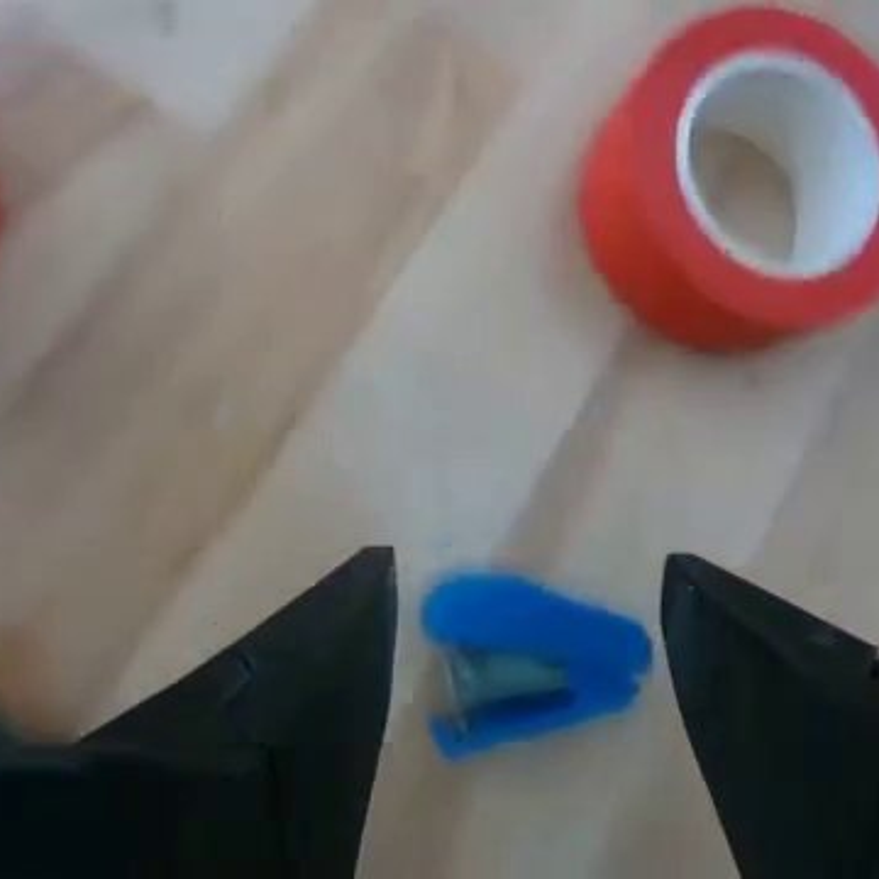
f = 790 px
To help someone find the red tape roll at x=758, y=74, should I tell them to look left of the blue stapler in the image? no
Which of the blue stapler or the red tape roll sits with a smaller gap to the image's lower border? the blue stapler
If the blue stapler stays put and the red tape roll is nudged so they touch, which way is the red tape roll nudged, right or left, as the camera sees it? left
Turn the image a quarter turn anticlockwise: which of the red tape roll or the blue stapler is then nearer the left-hand edge? the red tape roll
